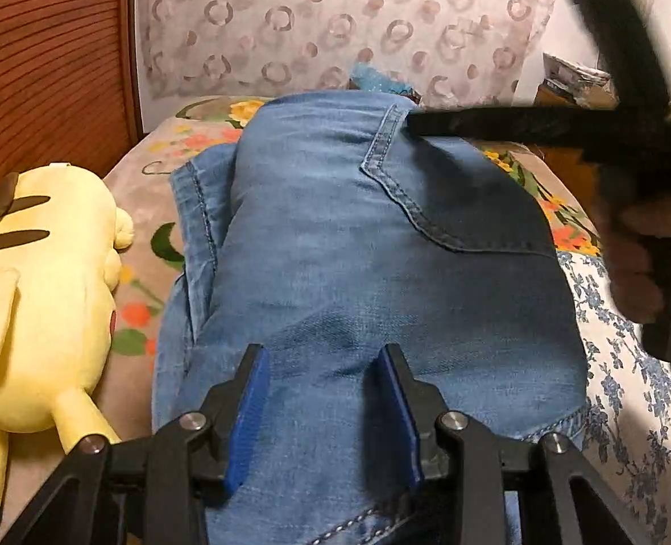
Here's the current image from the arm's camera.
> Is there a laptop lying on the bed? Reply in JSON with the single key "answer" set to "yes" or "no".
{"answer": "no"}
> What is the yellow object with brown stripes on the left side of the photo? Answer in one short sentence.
It is a plush toy.
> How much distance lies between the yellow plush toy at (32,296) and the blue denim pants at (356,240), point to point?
35.0 centimeters
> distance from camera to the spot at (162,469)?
5.7 centimeters
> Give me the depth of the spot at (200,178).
20.7 centimeters
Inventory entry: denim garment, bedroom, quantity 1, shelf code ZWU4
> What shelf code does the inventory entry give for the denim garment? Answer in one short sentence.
The shelf code is ZWU4.
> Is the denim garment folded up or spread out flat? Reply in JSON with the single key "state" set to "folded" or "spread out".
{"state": "folded"}
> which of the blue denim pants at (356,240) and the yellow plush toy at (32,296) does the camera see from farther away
the yellow plush toy
